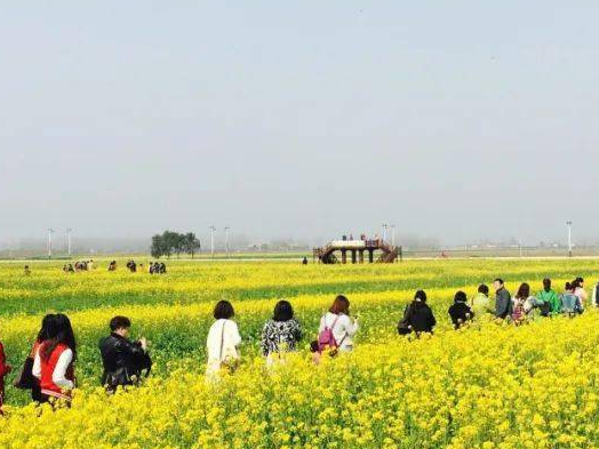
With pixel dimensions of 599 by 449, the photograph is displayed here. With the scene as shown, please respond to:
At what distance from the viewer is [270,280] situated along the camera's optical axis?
5100 centimetres

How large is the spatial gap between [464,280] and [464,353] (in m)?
39.4

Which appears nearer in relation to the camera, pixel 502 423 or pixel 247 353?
pixel 502 423

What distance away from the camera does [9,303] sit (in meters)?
37.3

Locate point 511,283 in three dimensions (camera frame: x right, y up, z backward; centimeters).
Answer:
(1214, -343, -4793)

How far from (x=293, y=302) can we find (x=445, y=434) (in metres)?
20.7

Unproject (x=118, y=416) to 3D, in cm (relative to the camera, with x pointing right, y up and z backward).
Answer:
(-206, -222, -1002)

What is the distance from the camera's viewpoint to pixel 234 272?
6197 centimetres

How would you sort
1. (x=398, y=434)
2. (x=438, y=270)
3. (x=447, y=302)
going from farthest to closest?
(x=438, y=270), (x=447, y=302), (x=398, y=434)

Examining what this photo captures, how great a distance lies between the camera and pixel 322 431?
9716 millimetres

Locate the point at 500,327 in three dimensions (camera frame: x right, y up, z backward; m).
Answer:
(4.14, -2.13, -17.27)

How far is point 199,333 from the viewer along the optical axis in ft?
78.0

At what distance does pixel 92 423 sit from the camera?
957cm

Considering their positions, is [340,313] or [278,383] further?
[340,313]

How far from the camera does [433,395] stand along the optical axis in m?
11.2

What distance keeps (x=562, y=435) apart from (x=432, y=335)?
25.1 ft

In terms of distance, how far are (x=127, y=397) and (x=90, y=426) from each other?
1.47m

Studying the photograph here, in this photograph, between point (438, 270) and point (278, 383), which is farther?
point (438, 270)

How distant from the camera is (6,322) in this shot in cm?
2395

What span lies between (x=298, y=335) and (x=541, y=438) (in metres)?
5.29

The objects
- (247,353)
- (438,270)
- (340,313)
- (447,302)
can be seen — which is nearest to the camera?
(340,313)

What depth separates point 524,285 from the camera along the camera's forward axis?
20237 mm

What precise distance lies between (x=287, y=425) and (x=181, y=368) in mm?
8021
